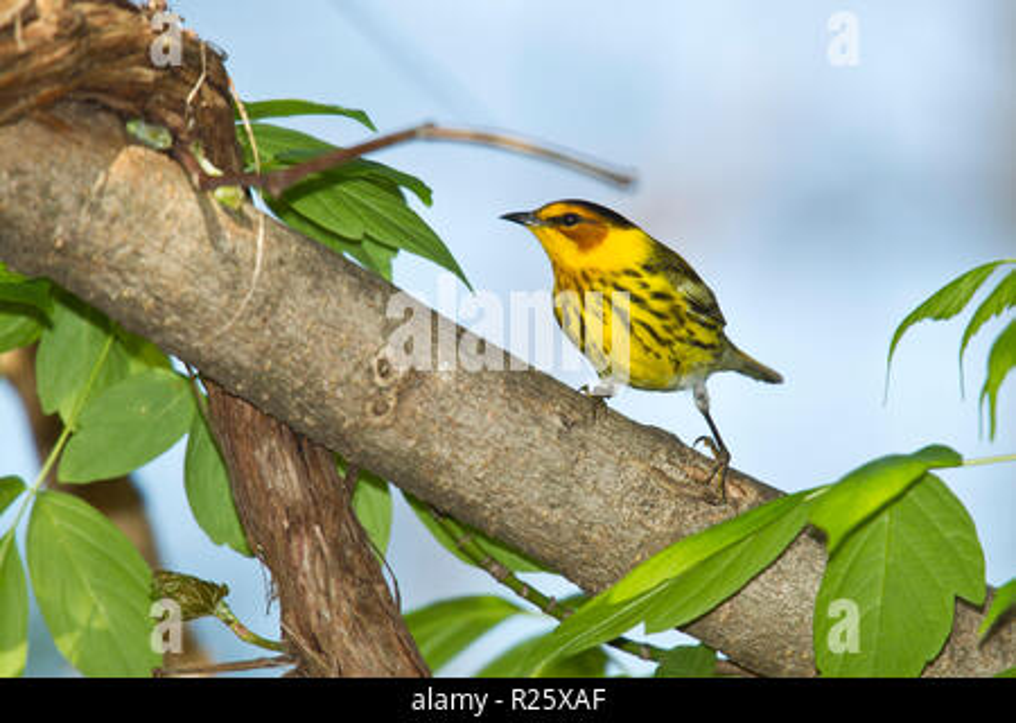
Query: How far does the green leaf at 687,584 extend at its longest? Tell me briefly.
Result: Estimated 0.109 meters.
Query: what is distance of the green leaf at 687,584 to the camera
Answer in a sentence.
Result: It's roughly 0.573 meters from the lens.
